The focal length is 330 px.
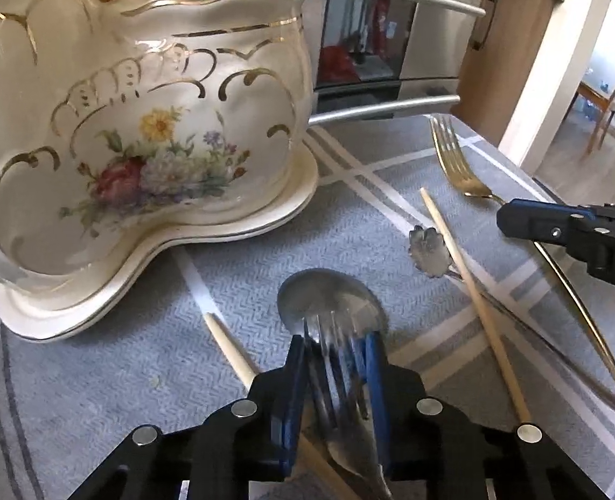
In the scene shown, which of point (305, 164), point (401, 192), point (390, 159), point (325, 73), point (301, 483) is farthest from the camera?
point (325, 73)

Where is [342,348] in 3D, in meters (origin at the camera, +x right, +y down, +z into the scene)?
(0.014, 0.039, 0.129)

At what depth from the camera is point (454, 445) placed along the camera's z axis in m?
0.058

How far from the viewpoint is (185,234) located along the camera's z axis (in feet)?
0.447

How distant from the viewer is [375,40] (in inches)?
18.28

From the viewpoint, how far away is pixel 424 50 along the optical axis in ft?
1.731

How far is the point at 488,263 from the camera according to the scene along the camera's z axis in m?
0.168

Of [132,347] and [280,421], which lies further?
[132,347]

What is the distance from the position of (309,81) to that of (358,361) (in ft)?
0.372

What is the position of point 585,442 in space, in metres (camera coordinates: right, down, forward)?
(0.132, 0.093, 0.097)

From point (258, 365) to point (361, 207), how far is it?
10.7cm

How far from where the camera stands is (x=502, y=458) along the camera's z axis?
0.056 meters

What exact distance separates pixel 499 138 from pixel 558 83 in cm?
31.7

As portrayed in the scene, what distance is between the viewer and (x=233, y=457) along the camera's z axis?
61 millimetres

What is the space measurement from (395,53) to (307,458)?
608 mm

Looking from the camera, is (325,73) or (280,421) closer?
(280,421)

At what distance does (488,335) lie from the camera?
13.7cm

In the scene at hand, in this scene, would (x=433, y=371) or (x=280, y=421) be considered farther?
(x=433, y=371)

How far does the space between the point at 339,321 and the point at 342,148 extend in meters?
0.135

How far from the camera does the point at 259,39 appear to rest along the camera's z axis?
0.293ft

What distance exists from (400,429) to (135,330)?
0.116 m

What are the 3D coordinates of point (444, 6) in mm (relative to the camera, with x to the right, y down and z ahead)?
(220, -422, 420)

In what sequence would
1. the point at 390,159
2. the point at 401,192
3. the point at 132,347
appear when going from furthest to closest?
the point at 390,159
the point at 401,192
the point at 132,347
